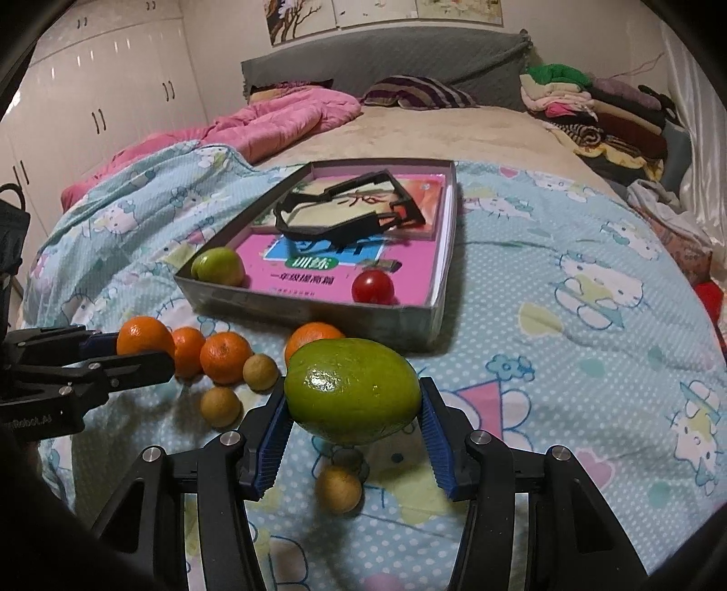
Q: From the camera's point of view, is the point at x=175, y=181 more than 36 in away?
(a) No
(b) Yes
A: (a)
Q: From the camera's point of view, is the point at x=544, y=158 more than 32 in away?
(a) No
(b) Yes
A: (a)
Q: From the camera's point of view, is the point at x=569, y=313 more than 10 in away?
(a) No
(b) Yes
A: (a)
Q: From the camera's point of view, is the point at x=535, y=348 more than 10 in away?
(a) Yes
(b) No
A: (b)
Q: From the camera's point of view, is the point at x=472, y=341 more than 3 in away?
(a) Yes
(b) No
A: (a)
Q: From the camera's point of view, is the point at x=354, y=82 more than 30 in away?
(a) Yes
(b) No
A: (a)
